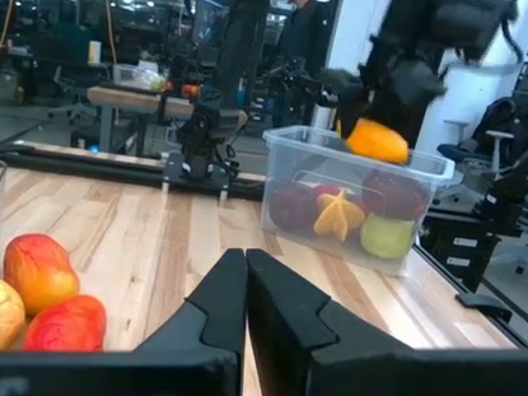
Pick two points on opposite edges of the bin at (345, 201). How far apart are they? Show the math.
Physical span ≈ 21.7 cm
Edges: (266, 181), (423, 217)
Apparent span = √((423 − 266)² + (217 − 181)²) = 161 px
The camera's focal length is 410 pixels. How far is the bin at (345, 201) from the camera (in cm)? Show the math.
Depth = focal length × physical span / apparent span = 410 × 21.7 / 161 = 55.3 cm
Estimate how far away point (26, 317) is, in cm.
32.0
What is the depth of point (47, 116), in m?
4.382
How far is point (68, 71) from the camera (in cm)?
442.5
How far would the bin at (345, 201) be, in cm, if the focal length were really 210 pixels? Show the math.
Depth = focal length × physical span / apparent span = 210 × 21.7 / 161 = 28.3 cm
